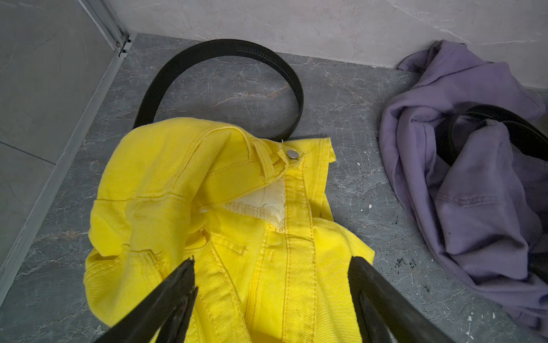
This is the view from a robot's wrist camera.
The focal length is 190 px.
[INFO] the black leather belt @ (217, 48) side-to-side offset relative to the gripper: 4.5 inches left
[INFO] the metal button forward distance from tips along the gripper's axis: 6.8 inches
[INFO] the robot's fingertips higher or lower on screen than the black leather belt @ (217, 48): lower
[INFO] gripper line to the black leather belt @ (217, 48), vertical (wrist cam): 4.3 inches up
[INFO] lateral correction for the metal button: right
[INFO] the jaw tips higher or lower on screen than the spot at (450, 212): lower
